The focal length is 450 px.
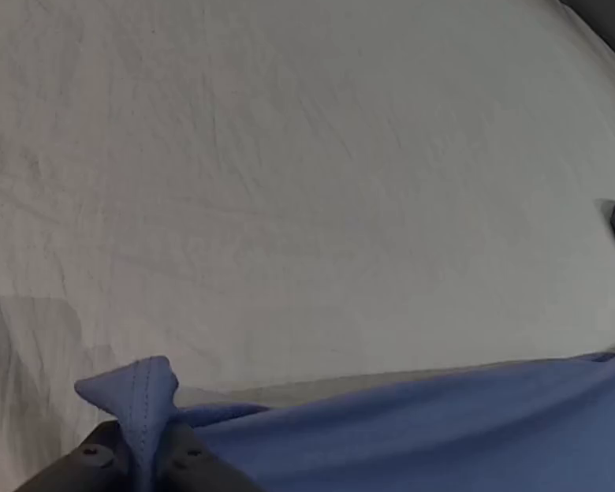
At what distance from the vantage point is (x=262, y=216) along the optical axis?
0.690 feet

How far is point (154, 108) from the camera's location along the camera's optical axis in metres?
0.217

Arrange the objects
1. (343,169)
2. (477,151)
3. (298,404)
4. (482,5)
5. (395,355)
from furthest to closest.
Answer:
(482,5)
(477,151)
(343,169)
(395,355)
(298,404)

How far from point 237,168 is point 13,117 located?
11.5 centimetres

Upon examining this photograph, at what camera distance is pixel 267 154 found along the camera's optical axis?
0.232 meters

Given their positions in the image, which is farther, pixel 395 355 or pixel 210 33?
pixel 210 33

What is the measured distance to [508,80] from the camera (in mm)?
453

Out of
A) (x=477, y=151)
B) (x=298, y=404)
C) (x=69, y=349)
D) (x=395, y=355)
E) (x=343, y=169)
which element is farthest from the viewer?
(x=477, y=151)

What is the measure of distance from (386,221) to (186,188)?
11.0 cm

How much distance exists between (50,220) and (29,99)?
0.077 meters

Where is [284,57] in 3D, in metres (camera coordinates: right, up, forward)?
(-0.010, 0.126, 0.289)

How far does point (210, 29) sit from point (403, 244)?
18.5 cm

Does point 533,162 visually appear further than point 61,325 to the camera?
Yes

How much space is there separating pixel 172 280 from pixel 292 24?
0.240 meters

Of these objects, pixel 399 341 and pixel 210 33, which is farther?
pixel 210 33

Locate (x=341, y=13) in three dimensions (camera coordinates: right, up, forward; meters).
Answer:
(0.042, 0.199, 0.365)

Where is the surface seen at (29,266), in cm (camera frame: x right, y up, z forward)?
(-10.5, -0.9, 14.7)

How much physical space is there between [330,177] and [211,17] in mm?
148

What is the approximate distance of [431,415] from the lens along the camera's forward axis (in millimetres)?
196

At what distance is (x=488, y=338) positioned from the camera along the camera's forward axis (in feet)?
0.782

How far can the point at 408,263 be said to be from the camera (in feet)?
0.778

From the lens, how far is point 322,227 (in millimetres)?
223

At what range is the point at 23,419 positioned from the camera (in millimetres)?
121
